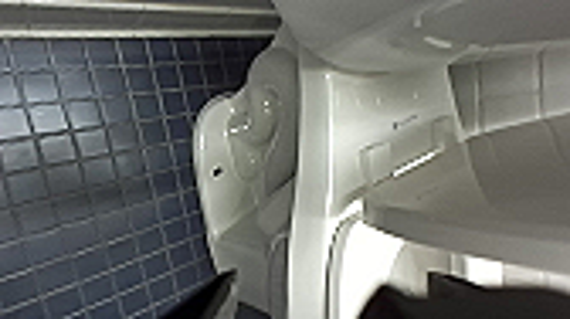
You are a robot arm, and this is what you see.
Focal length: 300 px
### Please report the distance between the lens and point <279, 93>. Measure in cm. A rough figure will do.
49 centimetres.

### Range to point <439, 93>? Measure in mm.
401 millimetres.

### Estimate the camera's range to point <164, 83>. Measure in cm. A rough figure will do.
60 centimetres.

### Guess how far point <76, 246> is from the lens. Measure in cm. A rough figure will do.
52 centimetres.

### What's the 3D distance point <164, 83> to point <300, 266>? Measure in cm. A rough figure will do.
46 centimetres.

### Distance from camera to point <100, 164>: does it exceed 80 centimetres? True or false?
False.

